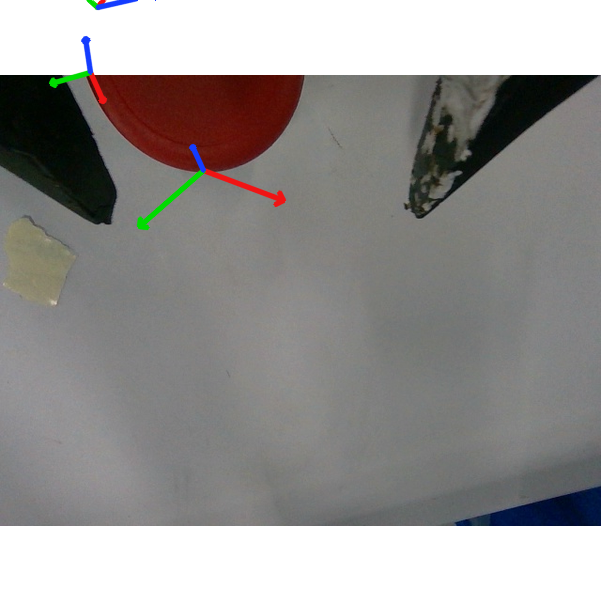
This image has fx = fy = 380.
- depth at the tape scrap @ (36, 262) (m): 0.15
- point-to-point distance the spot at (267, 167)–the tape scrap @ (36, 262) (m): 0.10
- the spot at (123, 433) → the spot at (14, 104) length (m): 0.17
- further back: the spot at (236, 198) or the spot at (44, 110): spot at (236, 198)
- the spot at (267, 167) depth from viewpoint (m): 0.14
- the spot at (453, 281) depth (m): 0.17
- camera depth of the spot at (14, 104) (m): 0.07
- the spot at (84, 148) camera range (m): 0.09
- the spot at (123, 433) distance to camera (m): 0.20
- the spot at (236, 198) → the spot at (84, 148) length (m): 0.07
